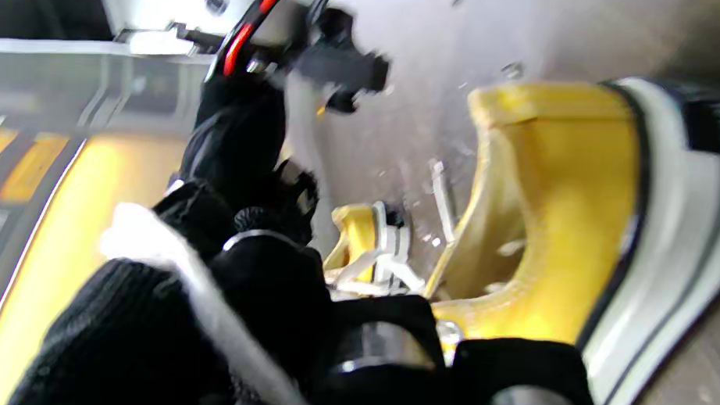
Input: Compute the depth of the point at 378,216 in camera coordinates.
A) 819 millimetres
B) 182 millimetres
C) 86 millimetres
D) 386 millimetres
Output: D)
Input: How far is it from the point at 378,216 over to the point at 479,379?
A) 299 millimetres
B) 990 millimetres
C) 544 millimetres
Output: A)
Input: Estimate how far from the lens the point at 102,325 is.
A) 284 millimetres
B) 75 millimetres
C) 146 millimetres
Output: B)
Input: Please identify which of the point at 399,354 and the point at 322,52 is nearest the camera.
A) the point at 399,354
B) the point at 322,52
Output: A)
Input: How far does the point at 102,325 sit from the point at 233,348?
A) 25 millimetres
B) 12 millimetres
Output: A)
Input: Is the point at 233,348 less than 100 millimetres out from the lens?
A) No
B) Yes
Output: B)
